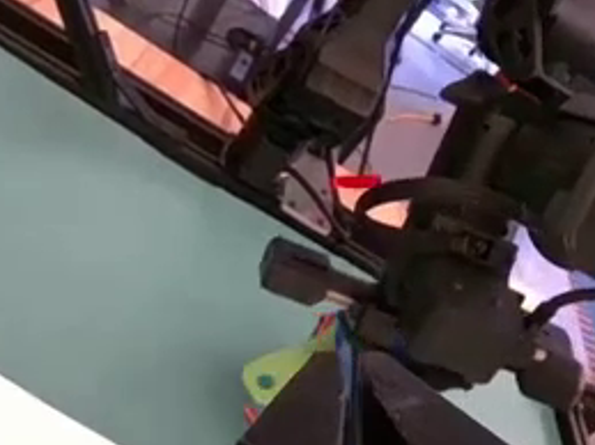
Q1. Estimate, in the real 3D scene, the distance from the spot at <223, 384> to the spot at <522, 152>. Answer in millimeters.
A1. 242 millimeters

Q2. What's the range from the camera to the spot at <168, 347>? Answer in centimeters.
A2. 47.5 centimeters

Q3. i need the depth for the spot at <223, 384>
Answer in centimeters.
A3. 47.8 centimeters

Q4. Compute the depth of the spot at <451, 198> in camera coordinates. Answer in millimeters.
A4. 363 millimeters

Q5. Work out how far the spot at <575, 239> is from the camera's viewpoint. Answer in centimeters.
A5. 30.5 centimeters

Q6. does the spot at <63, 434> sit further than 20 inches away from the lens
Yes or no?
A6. no

